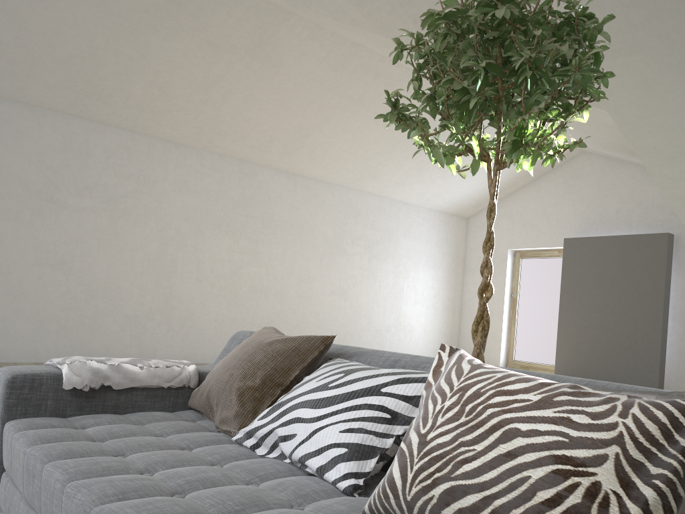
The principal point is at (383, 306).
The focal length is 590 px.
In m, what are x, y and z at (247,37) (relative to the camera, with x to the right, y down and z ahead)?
(-1.37, -2.72, 6.00)

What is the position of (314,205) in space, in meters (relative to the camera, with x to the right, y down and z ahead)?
(-1.04, -1.50, 8.88)

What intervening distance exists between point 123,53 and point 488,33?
17.4ft

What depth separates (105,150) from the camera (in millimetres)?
6899

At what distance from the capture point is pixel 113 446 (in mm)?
1527

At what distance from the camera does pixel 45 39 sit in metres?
5.59

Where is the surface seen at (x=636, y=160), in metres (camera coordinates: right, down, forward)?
(3.58, -2.06, 8.41)

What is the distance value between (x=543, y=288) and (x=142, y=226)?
253 inches

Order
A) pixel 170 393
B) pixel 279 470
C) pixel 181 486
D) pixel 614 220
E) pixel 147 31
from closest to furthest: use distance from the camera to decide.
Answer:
pixel 181 486 → pixel 279 470 → pixel 170 393 → pixel 147 31 → pixel 614 220

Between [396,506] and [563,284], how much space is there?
28.7 ft

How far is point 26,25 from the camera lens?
213 inches

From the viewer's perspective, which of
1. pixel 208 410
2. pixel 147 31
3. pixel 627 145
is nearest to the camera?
pixel 208 410

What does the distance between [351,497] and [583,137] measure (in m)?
7.56

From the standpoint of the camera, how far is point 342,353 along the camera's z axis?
1.89m

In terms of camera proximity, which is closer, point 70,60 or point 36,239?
point 70,60

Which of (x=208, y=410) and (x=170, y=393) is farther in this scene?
(x=170, y=393)

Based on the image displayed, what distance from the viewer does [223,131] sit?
24.3 ft

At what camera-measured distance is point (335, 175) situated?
8874 millimetres

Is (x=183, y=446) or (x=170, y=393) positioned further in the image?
(x=170, y=393)

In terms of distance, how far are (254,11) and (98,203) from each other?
2.89 m

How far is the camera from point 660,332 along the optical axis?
8.14 metres

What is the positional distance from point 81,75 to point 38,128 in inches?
33.4

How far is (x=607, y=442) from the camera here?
0.85m
